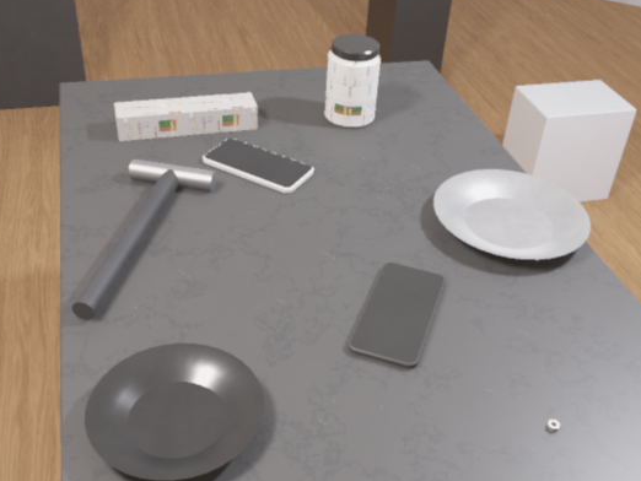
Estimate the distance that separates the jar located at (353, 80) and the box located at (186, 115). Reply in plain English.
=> 246 mm
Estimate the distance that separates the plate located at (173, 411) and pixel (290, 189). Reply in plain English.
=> 389 mm
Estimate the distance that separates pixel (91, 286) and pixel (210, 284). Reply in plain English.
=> 129 mm
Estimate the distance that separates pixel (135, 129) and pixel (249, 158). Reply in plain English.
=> 173 mm
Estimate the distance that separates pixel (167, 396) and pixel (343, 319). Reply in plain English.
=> 207 mm
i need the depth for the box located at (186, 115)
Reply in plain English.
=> 1108 mm, roughly.
